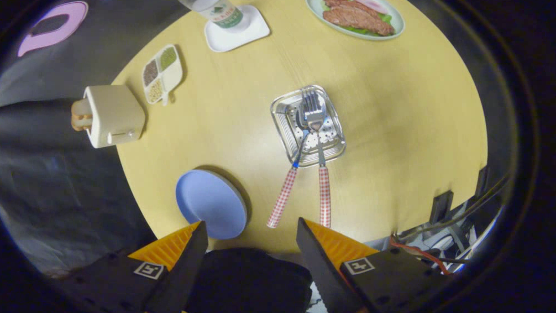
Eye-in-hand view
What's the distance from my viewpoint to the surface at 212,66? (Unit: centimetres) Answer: 32.2
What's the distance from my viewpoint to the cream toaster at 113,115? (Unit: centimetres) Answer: 30.6
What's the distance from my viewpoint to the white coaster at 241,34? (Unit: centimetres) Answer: 28.4
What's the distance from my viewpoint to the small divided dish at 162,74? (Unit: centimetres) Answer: 33.4
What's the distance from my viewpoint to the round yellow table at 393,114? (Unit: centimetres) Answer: 27.3
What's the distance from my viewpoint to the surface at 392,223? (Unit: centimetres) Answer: 31.4
